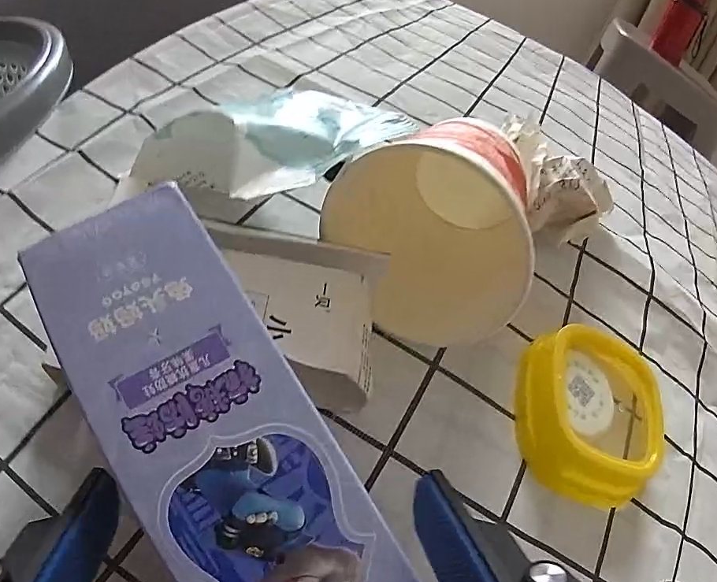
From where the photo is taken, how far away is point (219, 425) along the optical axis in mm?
90

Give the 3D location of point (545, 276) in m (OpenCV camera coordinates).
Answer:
(0.091, -0.009, 0.222)

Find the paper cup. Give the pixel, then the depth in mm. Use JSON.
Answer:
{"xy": [434, 239], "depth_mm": 150}

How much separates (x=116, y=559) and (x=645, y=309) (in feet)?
0.86

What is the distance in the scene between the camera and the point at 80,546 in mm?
74

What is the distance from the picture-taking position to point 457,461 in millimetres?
152

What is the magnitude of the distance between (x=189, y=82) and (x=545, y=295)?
8.50 inches

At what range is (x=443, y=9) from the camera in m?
0.47

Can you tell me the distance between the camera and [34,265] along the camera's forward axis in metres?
0.09

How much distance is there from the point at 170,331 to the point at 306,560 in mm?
54

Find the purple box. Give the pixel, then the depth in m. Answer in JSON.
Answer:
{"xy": [221, 453], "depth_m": 0.088}

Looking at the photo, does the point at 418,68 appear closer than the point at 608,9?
Yes

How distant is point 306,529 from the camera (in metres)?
0.09

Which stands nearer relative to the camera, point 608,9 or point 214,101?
point 214,101

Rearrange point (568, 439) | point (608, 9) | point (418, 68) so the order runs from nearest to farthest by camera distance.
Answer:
point (568, 439) → point (418, 68) → point (608, 9)

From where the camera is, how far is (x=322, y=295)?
145mm

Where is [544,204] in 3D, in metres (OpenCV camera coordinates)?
(0.088, -0.041, 0.213)

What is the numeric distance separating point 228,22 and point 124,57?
0.30m

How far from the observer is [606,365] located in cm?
18.2
